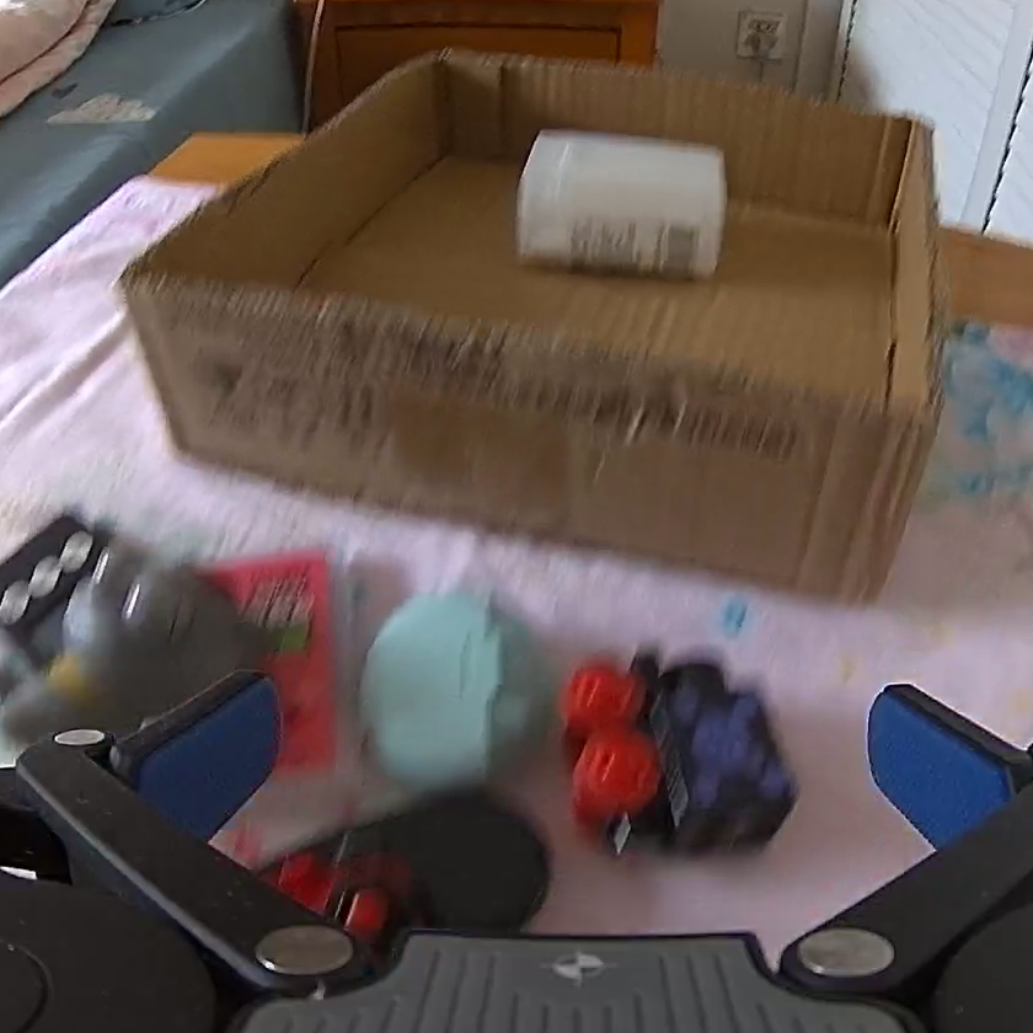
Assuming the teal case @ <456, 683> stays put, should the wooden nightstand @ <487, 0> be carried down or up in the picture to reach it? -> down
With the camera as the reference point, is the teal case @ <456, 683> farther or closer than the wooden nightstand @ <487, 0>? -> closer
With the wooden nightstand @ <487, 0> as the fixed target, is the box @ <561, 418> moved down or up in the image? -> up
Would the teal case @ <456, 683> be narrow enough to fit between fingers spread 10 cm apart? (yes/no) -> Yes.
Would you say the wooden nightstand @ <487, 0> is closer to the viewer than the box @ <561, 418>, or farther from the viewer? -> farther
